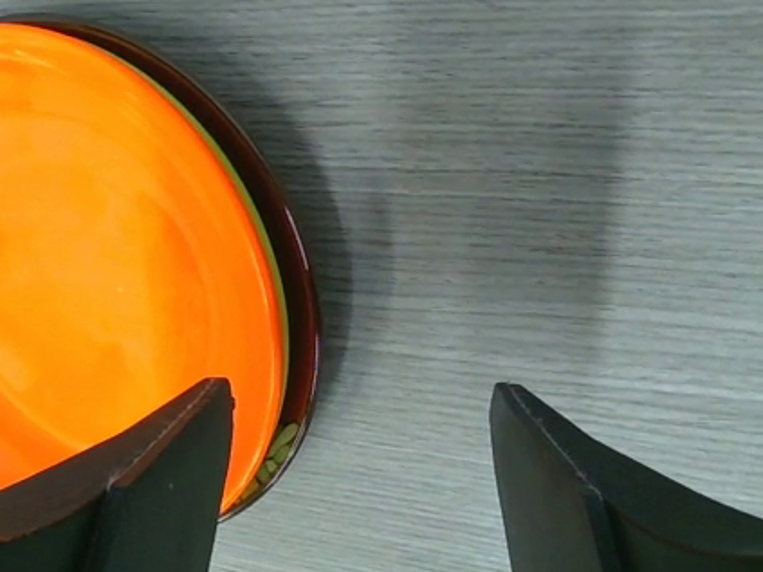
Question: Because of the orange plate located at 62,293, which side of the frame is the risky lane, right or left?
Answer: Left.

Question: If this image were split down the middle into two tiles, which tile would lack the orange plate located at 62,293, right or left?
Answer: Right.

